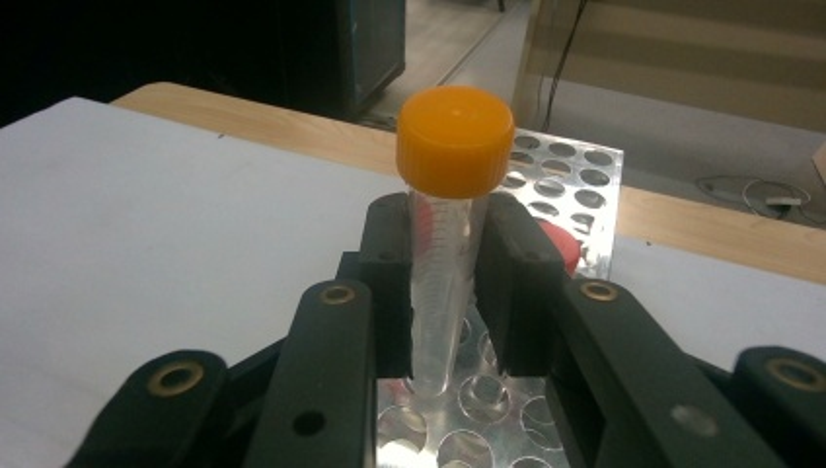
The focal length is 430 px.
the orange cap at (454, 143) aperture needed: 1.8 cm
